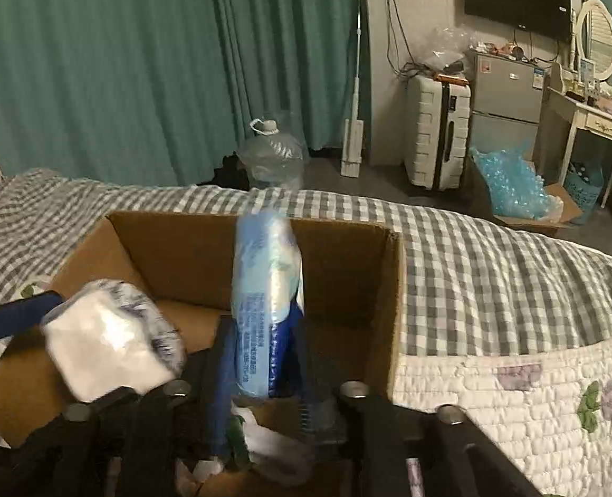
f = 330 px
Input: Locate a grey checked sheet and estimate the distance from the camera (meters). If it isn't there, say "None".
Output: (476,247), 0.310 meters
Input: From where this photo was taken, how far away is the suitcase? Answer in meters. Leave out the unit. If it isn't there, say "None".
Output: 1.383
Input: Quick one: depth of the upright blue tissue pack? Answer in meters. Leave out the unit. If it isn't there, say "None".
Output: 0.118
